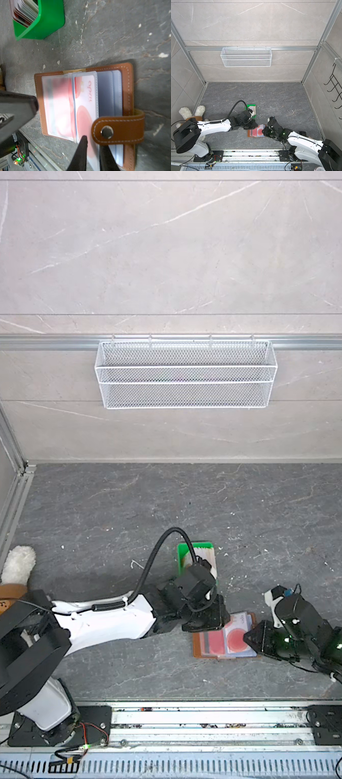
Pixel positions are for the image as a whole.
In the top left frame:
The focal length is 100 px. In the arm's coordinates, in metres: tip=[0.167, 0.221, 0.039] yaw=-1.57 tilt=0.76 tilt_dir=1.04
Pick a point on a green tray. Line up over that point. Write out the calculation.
Green tray: at (49, 20)
Where the gripper would land: (107, 127)
Gap right in the image: about -0.069 m
Gap up in the image: about 0.125 m
Image right, in the arm's axes = (cos(yaw), sin(yaw)) = (cos(-1.57), sin(-1.57)) = (0.001, -1.000)
Image up, in the arm's axes = (-sin(yaw), cos(yaw)) = (1.000, 0.001)
Move = gap right * image right + gap up * image up = -0.069 * (0.001, -1.000) + 0.125 * (1.000, 0.001) = (0.125, 0.069) m
New position = tip + move = (0.167, 0.221) + (0.125, 0.069) = (0.292, 0.290) m
Length of the move = sqrt(0.125^2 + 0.069^2) = 0.143 m
Lined up before the move (within 0.02 m)? 0.143 >= 0.02, so no
